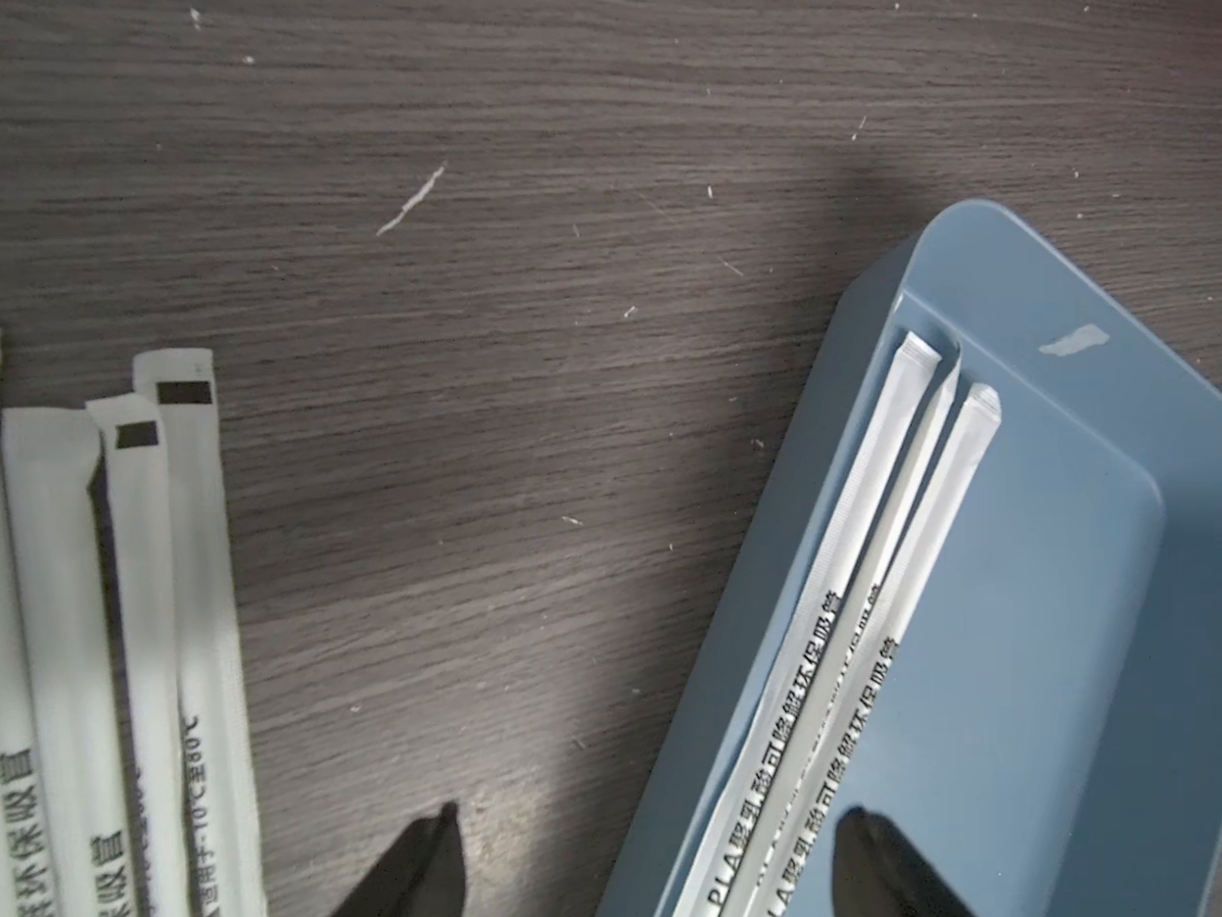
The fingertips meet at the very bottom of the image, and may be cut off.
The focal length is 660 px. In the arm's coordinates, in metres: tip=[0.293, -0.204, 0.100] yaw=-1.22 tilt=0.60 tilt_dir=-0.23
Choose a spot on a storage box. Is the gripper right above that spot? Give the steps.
Storage box: at (1053, 684)
Spot straight below the gripper: (519, 703)
Gap right in the picture ~ 0.191 m
Gap up in the picture ~ -0.011 m (as if seen from straight overhead; perspective puts the point's pixel above the landing spot)
Picture right, in the arm's axes = (cos(yaw), sin(yaw)) = (cos(-1.22), sin(-1.22)) = (0.344, -0.939)
Picture up, in the arm's axes = (-sin(yaw), cos(yaw)) = (0.939, 0.344)
Move = gap right * picture right + gap up * picture up = 0.191 * (0.344, -0.939) + (-0.011) * (0.939, 0.344) = (0.055, -0.183) m
Goal = tip + move = (0.293, -0.204) + (0.055, -0.183) = (0.348, -0.387) m
Distance to move = sqrt(0.055**2 + (-0.183)**2) = 0.191 m
Lined up (within 0.02 m)? 0.191 >= 0.02, so no
